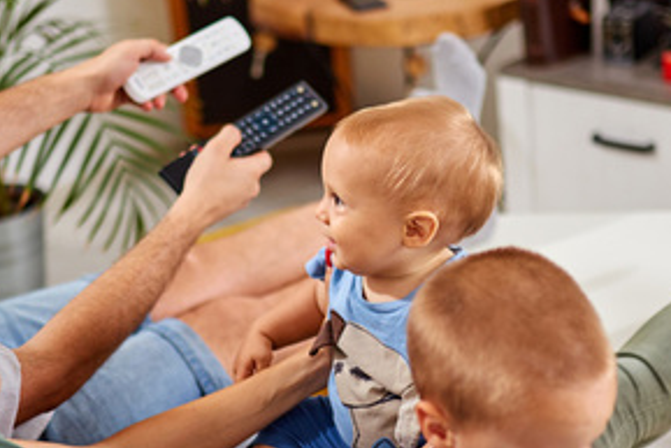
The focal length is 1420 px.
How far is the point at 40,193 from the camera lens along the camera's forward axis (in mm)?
3078

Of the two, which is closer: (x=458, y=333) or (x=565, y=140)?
(x=458, y=333)

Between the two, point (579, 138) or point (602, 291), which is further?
point (579, 138)

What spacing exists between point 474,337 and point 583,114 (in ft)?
6.80

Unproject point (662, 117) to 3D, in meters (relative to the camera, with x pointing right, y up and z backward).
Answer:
(0.68, 0.22, -2.95)

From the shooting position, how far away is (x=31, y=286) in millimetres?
3063

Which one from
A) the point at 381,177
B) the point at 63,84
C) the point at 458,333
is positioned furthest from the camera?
the point at 63,84

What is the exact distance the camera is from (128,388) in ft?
5.98

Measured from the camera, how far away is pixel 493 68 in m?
3.86

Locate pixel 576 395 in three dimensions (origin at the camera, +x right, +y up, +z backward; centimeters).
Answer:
(18, -13, -105)

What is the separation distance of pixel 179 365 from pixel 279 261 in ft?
1.12

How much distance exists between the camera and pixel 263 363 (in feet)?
6.05

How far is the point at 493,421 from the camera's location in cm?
107

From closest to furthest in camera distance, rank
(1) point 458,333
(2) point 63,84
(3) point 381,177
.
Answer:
(1) point 458,333, (3) point 381,177, (2) point 63,84

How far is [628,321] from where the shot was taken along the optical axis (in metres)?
2.08

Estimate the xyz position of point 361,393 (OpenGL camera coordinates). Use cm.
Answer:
(3, -18, -154)

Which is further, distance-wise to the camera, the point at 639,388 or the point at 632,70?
the point at 632,70

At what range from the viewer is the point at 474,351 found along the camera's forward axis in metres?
1.07

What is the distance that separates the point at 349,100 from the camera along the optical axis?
394 centimetres

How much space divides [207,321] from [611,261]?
0.67 meters

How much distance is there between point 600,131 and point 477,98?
2.93 ft

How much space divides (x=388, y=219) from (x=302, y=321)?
39 centimetres

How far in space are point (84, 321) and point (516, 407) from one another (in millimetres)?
759
